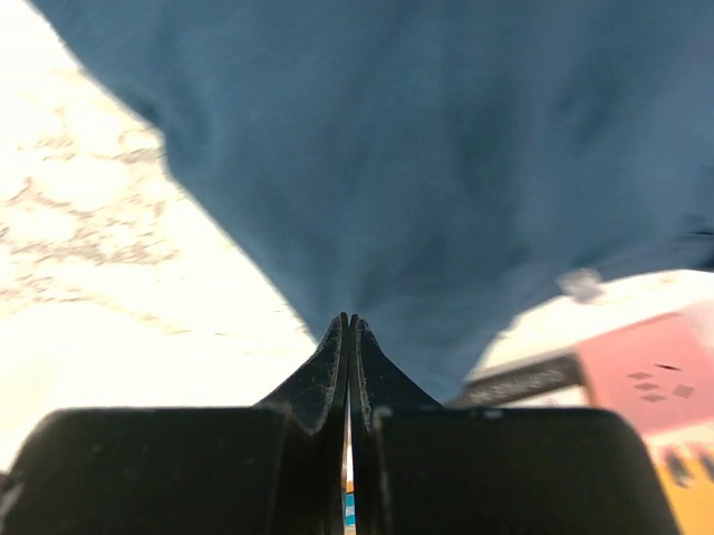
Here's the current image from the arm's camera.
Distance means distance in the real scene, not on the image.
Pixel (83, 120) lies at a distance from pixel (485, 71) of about 116 mm.
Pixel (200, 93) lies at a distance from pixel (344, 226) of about 67 mm.
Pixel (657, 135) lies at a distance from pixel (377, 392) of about 141 mm.
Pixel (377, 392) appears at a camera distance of 84 mm.
